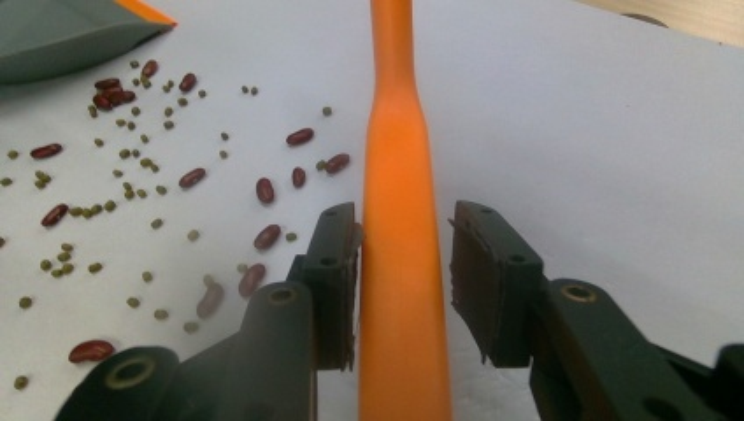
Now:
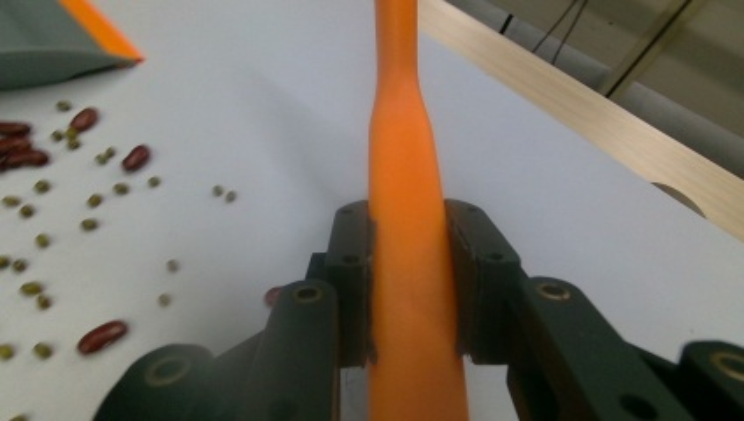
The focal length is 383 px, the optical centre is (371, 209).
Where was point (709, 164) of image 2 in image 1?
out of view
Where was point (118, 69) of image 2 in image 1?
[163, 33]
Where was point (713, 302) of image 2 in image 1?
[651, 84]
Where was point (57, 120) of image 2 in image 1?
[132, 73]
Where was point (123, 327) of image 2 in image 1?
[202, 171]
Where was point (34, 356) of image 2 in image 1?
[157, 194]
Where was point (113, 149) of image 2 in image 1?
[171, 82]
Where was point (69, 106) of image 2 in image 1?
[137, 64]
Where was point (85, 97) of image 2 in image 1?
[145, 56]
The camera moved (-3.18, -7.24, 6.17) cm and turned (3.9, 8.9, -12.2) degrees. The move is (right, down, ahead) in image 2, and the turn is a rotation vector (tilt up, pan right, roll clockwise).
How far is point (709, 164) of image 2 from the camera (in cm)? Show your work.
Match in image 1: out of view, so can't triangulate
Estimated depth ≈ 29.2 cm
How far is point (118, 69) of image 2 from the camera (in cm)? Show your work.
Match in image 1: (163, 33)
Lens distortion: small
Without the rotation = (163, 33) rotated by (-3.9, -8.9, 12.2) degrees = (132, 0)
Parallax in y = 0 − 69 = -69 px
Pixels from centre = 0 − 209 = -209 px
Depth = (focal length × move down − pixels from centre × move ahead) / parallax = (383 × (-7.24) − (-209) × 6.17) / (-69) = (-2772.92 − (-1289.53)) / (-69) = -1483.39 / (-69) = 21.5 cm
